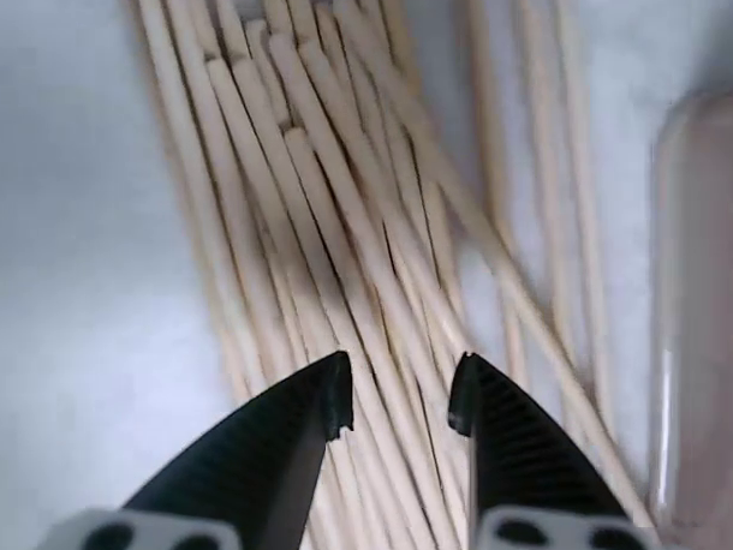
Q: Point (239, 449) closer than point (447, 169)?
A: Yes
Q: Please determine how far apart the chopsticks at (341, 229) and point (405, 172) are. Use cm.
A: That's roughly 2.4 centimetres.
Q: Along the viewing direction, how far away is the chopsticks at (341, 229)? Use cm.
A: It's about 15.3 centimetres away.
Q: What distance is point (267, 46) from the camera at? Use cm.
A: It's 13.8 centimetres away.
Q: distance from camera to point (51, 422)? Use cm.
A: The camera is 16.1 centimetres from point (51, 422).
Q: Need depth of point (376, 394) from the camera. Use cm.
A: 17.0 centimetres from the camera.
